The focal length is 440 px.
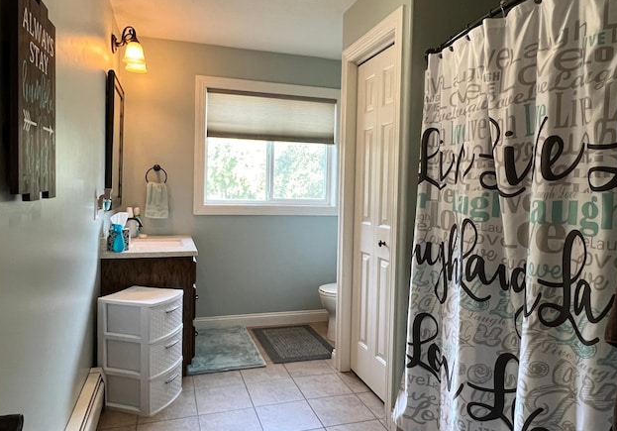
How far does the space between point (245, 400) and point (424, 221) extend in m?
1.46

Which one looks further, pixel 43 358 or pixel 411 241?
pixel 411 241

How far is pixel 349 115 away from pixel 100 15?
155 cm

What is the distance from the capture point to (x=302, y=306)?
157 inches

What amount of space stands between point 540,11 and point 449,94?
51 centimetres

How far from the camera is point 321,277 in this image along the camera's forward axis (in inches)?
159

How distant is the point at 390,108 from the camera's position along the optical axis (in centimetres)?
240

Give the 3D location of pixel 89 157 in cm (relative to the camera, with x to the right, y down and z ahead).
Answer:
(-111, -30, 222)

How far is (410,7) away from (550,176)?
120 cm

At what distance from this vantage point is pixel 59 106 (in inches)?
63.3

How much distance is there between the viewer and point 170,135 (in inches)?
141

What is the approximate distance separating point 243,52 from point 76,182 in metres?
2.23

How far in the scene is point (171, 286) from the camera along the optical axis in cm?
273

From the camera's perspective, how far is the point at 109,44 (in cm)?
281

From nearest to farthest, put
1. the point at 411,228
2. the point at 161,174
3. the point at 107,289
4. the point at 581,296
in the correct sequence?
the point at 581,296, the point at 411,228, the point at 107,289, the point at 161,174

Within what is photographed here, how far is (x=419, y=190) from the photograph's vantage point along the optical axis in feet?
6.76

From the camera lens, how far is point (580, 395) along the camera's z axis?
4.20ft

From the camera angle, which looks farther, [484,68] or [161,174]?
[161,174]

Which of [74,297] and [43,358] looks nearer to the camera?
[43,358]

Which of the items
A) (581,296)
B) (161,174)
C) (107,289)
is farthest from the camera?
(161,174)

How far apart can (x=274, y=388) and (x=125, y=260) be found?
1211 mm

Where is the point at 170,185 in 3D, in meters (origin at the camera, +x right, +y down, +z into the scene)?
(-1.13, -0.24, 3.58)

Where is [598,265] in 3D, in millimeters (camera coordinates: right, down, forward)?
(833, 142, 1246)
